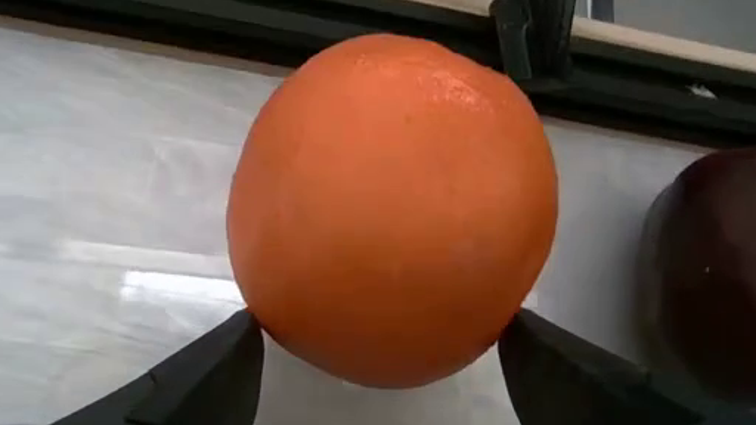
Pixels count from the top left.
The round orange is approximately 0.060 m in width.
The segment joining the round orange at (393, 205) and the dark reddish fruit at (730, 278) has a length of 0.102 m.
